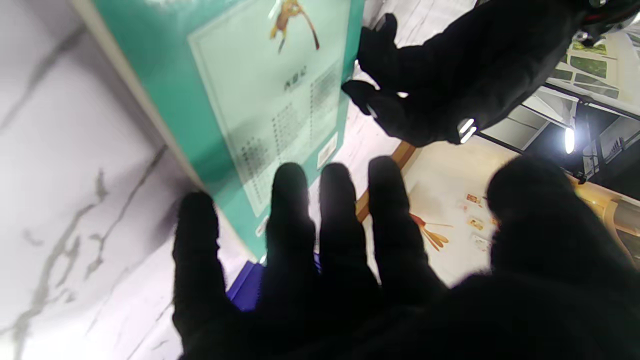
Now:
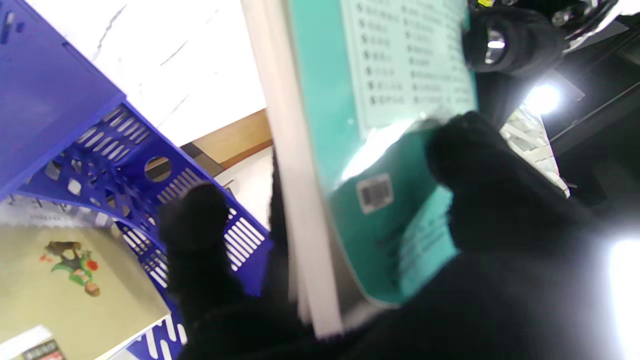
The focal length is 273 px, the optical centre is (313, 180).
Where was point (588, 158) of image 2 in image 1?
out of view
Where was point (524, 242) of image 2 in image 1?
on the gripper
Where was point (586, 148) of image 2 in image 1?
out of view
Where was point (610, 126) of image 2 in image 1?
out of view
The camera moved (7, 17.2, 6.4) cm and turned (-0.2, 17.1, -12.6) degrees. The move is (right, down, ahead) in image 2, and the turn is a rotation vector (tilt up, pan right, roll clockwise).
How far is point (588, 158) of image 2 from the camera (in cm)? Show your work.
Same point in image 1: out of view, so can't triangulate
Depth ≈ 244.4 cm
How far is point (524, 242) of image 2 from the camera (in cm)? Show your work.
Same point in image 1: it moves with the camera, so can't triangulate
Depth ≈ 6.1 cm
